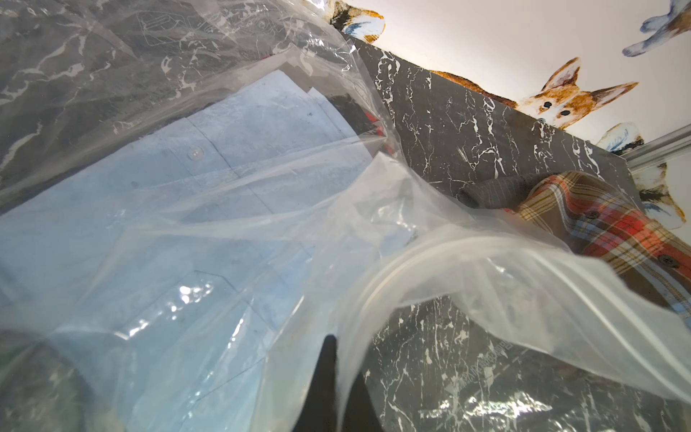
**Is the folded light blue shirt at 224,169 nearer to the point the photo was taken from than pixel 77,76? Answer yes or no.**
yes

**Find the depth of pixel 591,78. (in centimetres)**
43.8cm from the camera.

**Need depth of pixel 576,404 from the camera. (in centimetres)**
Somewhere near 29.9cm.

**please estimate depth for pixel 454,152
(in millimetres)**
Depth: 389mm.

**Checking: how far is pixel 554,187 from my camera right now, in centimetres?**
Looks like 33.2cm.

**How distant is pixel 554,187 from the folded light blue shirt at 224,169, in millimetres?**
Just about 418mm.

